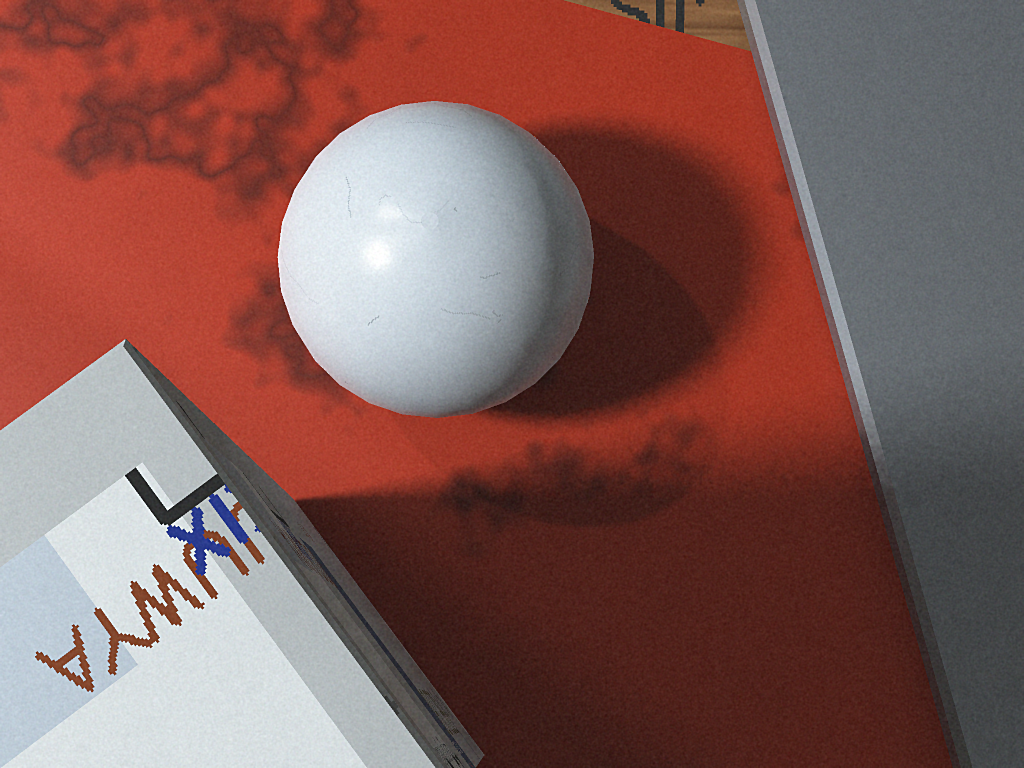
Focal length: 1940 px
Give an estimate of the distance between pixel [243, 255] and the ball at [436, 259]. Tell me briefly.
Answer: Roughly 3.3 inches.
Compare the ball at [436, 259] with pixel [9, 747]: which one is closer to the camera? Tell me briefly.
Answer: The nearer one is pixel [9, 747].
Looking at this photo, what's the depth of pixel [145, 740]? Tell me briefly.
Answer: 9.4 inches.
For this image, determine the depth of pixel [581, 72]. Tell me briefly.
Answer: I'd say 17.8 inches.
